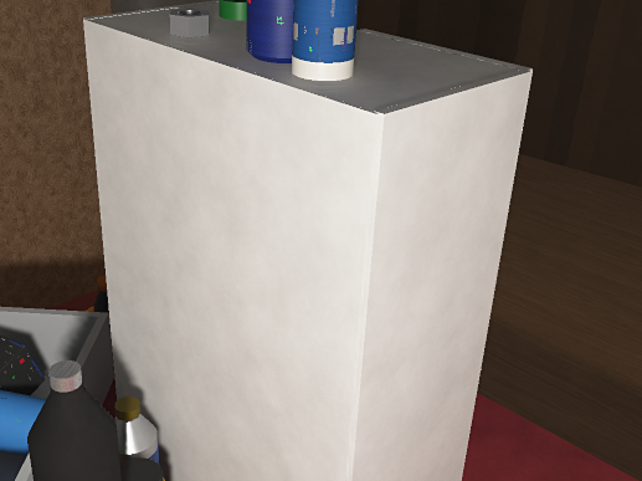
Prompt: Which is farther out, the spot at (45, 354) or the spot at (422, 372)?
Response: The spot at (45, 354)

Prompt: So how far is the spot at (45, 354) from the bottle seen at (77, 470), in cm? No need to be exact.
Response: Around 51 centimeters

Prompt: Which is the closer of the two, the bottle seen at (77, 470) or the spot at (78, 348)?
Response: The bottle seen at (77, 470)

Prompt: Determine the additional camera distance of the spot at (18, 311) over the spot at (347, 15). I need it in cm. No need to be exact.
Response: Around 54 centimeters

